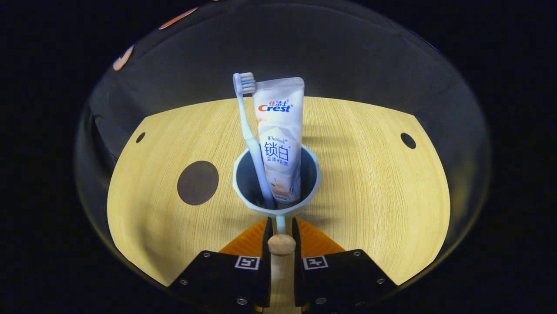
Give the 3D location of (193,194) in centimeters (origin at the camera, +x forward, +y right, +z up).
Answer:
(20.0, -14.5, -6.4)

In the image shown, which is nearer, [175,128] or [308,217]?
[308,217]

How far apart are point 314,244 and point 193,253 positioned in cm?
19.2

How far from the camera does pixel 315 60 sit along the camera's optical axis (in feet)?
0.700

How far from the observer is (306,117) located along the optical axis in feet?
0.933

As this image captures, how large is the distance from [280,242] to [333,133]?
23.7 centimetres

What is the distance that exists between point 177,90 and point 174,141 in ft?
0.636

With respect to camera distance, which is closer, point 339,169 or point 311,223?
point 311,223

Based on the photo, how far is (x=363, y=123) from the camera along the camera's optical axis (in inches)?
10.60

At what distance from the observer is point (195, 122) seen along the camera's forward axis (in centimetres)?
30.7

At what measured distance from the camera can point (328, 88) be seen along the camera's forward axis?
290 mm

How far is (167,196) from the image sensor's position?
19.7 cm

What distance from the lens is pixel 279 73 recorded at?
263 millimetres

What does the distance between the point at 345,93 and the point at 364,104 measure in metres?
0.070

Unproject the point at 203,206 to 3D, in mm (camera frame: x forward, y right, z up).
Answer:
(188, -119, -81)

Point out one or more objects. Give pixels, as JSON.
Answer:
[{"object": "cup", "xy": [243, 183]}]

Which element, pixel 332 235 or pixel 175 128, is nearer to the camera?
pixel 332 235

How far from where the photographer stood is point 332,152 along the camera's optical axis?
0.758ft
